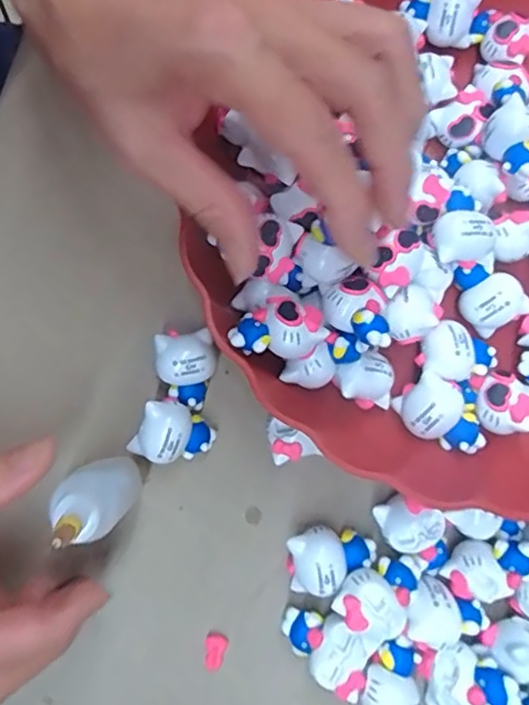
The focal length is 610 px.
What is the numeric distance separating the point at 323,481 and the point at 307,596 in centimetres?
4.5

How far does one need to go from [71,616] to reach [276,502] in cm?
9.7

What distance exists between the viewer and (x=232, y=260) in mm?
205

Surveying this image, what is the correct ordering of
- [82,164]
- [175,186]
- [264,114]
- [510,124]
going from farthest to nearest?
[82,164] → [510,124] → [175,186] → [264,114]

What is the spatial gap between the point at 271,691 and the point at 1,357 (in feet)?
0.60

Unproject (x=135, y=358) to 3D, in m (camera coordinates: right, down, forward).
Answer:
(-0.064, 0.000, 0.294)

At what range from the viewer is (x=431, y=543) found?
0.871ft

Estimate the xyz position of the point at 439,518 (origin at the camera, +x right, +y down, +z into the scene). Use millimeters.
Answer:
(68, 63, 267)

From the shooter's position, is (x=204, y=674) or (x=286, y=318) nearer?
(x=286, y=318)

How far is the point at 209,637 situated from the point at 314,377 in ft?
0.38

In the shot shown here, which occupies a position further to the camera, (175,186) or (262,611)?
(262,611)

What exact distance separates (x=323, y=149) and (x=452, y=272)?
0.12m

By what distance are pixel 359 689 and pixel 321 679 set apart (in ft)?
0.05

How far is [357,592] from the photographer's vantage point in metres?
0.25

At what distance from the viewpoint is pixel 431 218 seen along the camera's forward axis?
251mm

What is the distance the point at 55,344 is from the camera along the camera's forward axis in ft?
0.95

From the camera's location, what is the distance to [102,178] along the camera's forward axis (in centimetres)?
28.2

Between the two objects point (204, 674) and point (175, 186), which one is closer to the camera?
point (175, 186)

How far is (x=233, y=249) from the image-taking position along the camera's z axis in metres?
0.20

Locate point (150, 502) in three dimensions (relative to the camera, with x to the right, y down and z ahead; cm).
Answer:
(-5.1, 6.2, 27.5)

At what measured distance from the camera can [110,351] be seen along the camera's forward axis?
0.962 ft

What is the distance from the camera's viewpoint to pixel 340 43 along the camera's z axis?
17.0cm

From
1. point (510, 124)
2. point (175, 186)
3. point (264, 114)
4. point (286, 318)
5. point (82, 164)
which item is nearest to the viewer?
point (264, 114)
